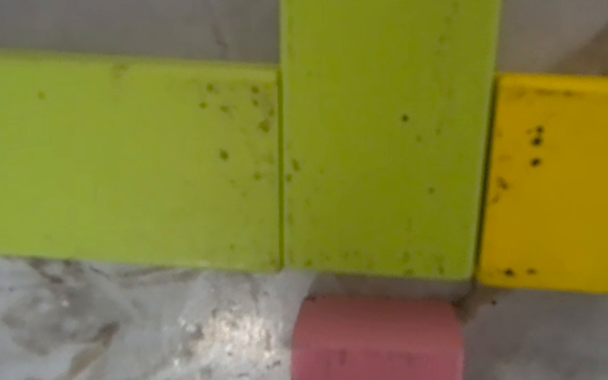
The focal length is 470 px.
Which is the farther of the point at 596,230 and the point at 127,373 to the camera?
the point at 127,373

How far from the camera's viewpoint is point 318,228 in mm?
71

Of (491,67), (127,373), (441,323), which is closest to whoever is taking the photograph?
(491,67)

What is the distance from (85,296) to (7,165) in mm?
33

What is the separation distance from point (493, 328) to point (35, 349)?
9.4 centimetres

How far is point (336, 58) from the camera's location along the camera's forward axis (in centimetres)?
6.3

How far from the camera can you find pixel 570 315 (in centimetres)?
8.3

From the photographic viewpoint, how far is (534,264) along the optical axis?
0.218 ft

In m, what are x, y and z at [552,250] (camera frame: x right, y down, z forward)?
(0.037, 0.008, 0.065)

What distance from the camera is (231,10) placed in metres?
0.08

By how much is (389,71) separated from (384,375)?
0.151 feet

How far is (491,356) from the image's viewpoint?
3.48 inches

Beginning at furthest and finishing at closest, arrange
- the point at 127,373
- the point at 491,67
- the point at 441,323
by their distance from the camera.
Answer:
the point at 127,373, the point at 441,323, the point at 491,67

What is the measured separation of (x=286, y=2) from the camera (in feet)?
0.21

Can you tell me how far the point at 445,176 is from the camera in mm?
65

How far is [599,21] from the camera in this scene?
0.07 metres

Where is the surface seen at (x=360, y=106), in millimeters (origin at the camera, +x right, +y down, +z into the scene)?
(8, -11, 65)

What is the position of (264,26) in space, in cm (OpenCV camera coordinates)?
(-0.6, -2.5, 7.8)

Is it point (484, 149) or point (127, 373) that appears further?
point (127, 373)

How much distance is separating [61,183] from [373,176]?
4.7cm

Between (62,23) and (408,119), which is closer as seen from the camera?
(408,119)

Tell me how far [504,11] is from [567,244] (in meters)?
0.04

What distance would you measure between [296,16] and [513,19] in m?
0.04
